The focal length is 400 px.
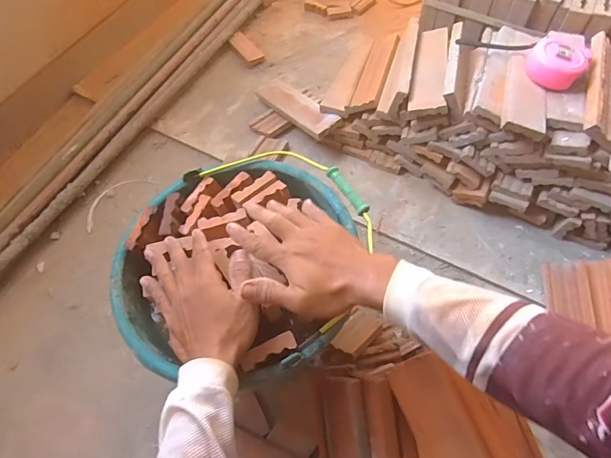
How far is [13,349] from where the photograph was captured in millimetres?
683

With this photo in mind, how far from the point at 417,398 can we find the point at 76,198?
0.701 m

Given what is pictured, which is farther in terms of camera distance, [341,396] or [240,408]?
[240,408]

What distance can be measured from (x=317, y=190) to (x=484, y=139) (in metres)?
0.325

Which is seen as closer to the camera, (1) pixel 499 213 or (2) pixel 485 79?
(2) pixel 485 79

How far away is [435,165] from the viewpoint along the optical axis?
0.744 metres

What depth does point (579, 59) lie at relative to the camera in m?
0.615

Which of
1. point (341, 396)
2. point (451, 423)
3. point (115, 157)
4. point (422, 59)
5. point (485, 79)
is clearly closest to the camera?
point (451, 423)

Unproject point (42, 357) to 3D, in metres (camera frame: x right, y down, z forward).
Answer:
(-0.441, 0.215, 0.681)

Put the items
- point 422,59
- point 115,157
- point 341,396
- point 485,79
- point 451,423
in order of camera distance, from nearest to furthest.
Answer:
point 451,423, point 341,396, point 485,79, point 422,59, point 115,157

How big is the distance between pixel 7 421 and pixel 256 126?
26.22 inches

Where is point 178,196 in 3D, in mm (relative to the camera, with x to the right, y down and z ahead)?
(-169, -43, 534)

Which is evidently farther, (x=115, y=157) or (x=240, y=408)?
(x=115, y=157)

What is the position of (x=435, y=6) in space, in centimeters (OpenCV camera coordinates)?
(26.5, -45.5, 81.1)

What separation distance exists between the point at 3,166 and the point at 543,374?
3.323 feet

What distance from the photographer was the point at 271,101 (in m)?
0.860

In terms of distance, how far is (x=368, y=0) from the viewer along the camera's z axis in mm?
1042

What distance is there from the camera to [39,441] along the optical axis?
60.6 centimetres

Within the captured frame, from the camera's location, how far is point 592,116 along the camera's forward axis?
0.577 metres

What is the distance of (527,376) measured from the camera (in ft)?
0.968

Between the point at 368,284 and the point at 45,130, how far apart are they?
852mm

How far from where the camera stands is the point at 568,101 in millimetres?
622

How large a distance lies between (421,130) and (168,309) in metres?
0.513
